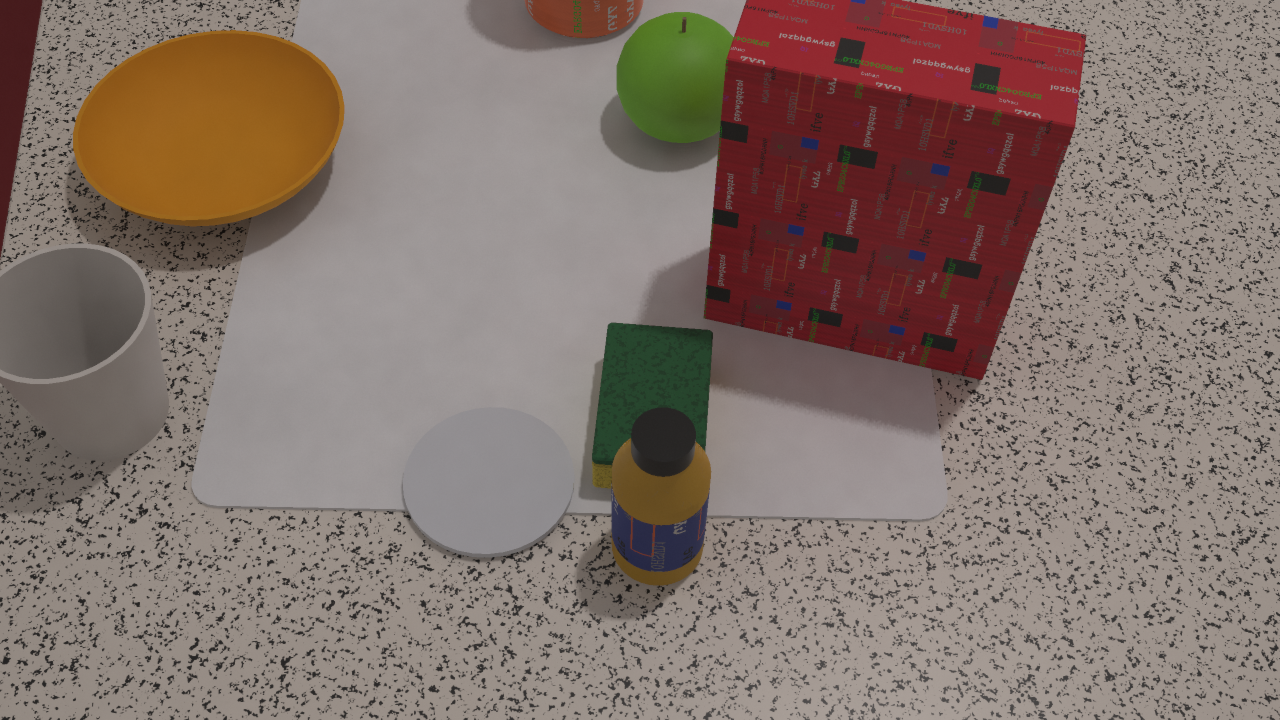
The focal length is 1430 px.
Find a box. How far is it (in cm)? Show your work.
Position in the image: (885, 174)
Edges: (718, 148), (1044, 209)
Size in pixels = sqrt((1044 - 718)^2 + (209 - 148)^2) = 332 px
True size: about 16.2 cm
Depth = focal length * true size / size in pixels = 1430 * 16.2 / 332 = 69.8 cm
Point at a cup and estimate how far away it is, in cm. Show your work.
Position in the image: (72, 334)
Edges: (60, 245), (96, 460)
Size in pixels = sqrt((96 - 60)^2 + (460 - 245)^2) = 218 px
True size: about 11.5 cm
Depth = focal length * true size / size in pixels = 1430 * 11.5 / 218 = 75.4 cm
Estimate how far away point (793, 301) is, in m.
0.797
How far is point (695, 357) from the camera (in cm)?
77.8
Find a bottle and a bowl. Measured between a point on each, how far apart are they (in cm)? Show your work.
Bottle: at (660, 498), depth: about 66.8 cm
Bowl: at (209, 127), depth: about 91.0 cm
Difference across the image: about 35.4 cm
Depth difference = 91.0 - 66.8 = 24.2 cm
Total distance = sqrt(difference across the image^2 + depth difference^2) = sqrt(35.4^2 + 24.2^2) = 42.9 cm
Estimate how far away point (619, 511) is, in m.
0.691
